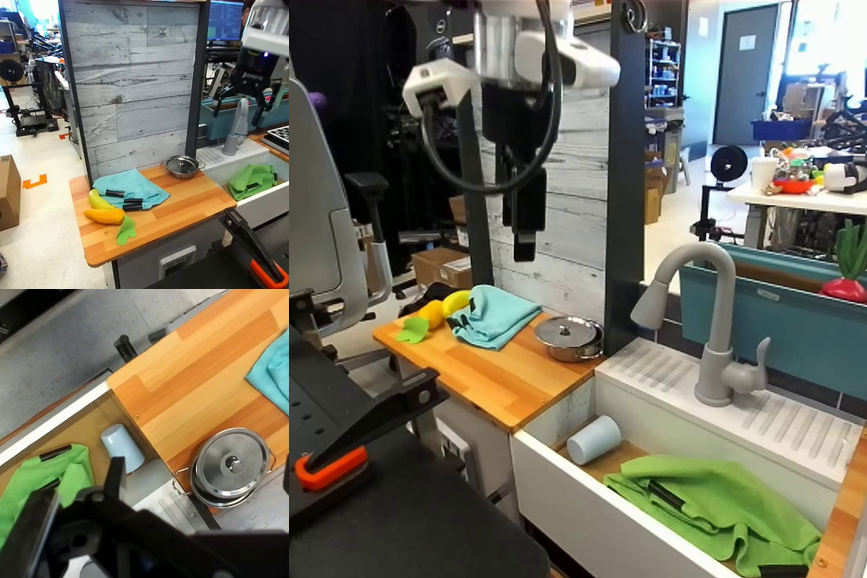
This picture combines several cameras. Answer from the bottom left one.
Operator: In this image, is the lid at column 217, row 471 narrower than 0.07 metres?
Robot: No.
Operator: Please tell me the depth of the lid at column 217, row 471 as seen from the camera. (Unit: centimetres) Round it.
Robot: 38 centimetres.
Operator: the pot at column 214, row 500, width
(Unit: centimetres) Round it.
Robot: 11 centimetres.
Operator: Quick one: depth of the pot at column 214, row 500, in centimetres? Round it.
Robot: 39 centimetres.
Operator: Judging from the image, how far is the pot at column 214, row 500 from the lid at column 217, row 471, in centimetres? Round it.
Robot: 4 centimetres.
